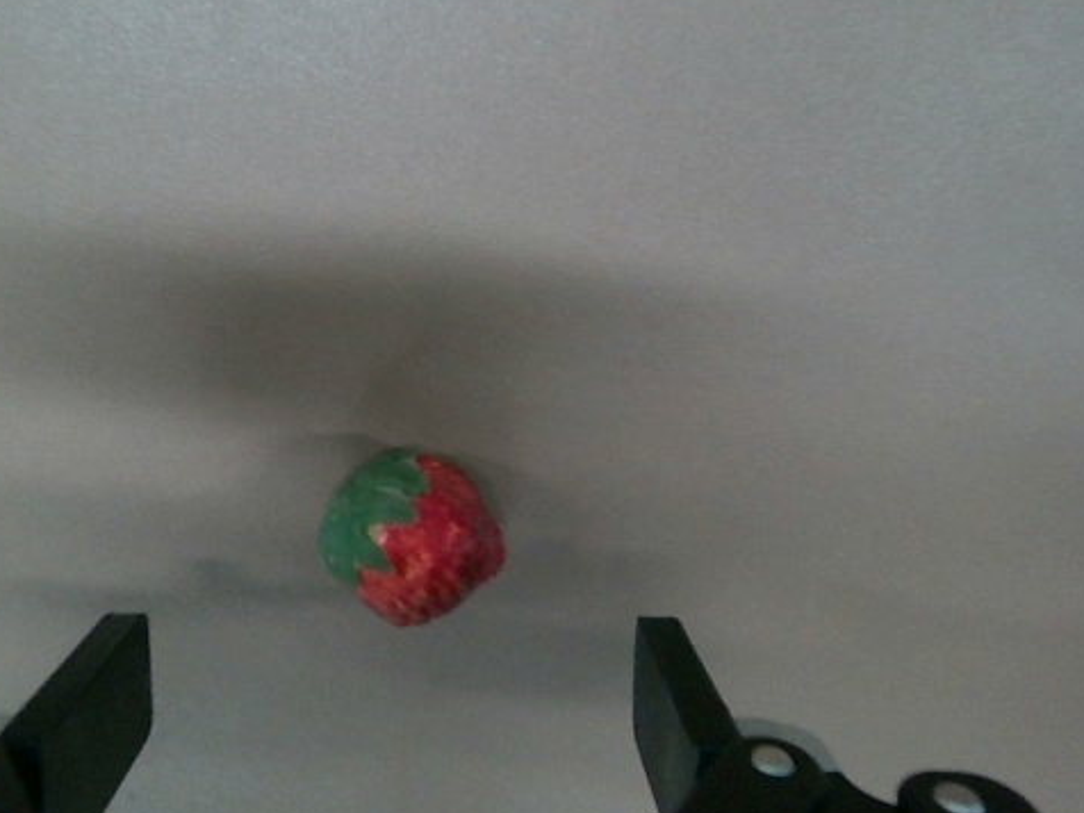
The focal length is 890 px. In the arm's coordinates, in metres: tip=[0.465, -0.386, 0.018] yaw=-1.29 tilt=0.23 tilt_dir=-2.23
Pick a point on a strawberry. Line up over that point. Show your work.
Strawberry: at (408, 531)
Where the gripper would land: (385, 580)
Error right in the image ≈ 0.004 m
Error up in the image ≈ 0.025 m
Image right, in the arm's axes = (cos(yaw), sin(yaw)) = (cos(-1.29), sin(-1.29)) = (0.277, -0.961)
Image up, in the arm's axes = (-sin(yaw), cos(yaw)) = (0.961, 0.277)
Move = error right × image right + error up × image up = 0.004 × (0.277, -0.961) + 0.025 × (0.961, 0.277) = (0.025, 0.003) m
Target = tip + move = (0.465, -0.386) + (0.025, 0.003) = (0.490, -0.383) m
Distance to move = √(0.025² + 0.003²) = 0.025 m
Already lined up (within 0.02 m)? 0.025 ≥ 0.02, so no
